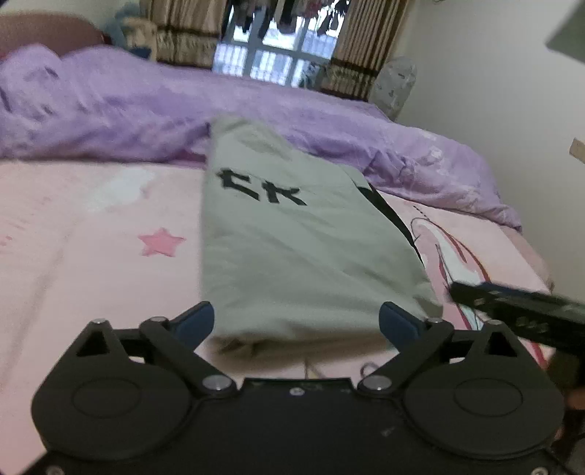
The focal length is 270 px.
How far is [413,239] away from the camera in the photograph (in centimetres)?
38.3

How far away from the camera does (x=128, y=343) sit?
0.07 m

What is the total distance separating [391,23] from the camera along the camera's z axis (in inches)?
69.66

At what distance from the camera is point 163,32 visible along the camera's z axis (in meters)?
1.43

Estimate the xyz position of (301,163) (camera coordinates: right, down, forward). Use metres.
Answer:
(0.007, -0.112, 0.425)

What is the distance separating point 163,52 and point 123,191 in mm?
1945

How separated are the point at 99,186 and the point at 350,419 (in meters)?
0.41

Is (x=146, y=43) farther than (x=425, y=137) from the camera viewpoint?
Yes

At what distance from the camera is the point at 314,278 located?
0.27 meters

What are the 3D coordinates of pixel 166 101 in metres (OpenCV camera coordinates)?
(-0.288, -0.292, 0.496)

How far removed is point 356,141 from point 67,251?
53.0 cm

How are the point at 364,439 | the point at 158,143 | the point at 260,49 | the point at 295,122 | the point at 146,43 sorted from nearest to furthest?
the point at 364,439 < the point at 158,143 < the point at 295,122 < the point at 146,43 < the point at 260,49

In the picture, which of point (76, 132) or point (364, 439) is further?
point (76, 132)

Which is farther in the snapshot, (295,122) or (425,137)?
(425,137)

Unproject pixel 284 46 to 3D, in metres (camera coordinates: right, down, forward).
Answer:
(-0.157, -2.375, 2.823)

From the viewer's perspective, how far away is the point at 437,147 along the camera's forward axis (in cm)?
67.6

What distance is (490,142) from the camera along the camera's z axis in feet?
4.12

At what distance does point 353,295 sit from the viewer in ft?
0.85

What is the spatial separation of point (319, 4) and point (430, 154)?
2.75 meters

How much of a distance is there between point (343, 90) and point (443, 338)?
2.47m

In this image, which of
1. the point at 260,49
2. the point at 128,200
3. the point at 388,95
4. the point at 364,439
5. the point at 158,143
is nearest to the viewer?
the point at 364,439

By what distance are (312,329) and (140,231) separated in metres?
0.21

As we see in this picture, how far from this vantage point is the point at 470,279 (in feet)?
1.12
